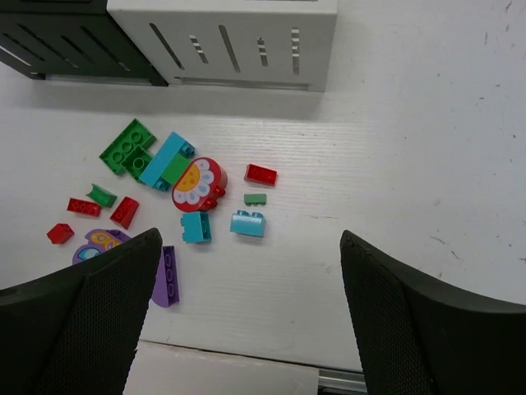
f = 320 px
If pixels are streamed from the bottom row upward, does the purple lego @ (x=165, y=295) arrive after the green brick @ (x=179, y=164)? No
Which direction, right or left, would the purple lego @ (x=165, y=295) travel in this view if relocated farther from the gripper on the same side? Left
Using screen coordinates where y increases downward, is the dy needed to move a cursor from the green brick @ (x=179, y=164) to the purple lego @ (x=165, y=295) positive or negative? Positive
